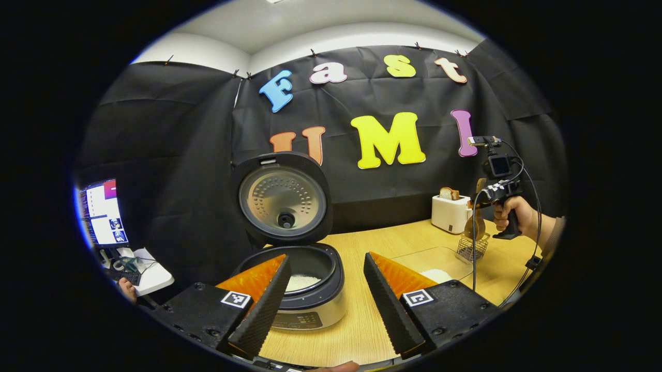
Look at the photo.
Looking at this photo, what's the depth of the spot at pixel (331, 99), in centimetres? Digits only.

76.6

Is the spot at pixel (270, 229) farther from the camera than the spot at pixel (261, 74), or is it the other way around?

spot at pixel (261, 74)

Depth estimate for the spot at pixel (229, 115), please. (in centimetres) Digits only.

84.1

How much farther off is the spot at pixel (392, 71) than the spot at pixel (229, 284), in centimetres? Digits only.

56.1

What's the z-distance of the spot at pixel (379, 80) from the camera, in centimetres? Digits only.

67.5

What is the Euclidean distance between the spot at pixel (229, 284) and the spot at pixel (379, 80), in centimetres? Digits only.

99.5

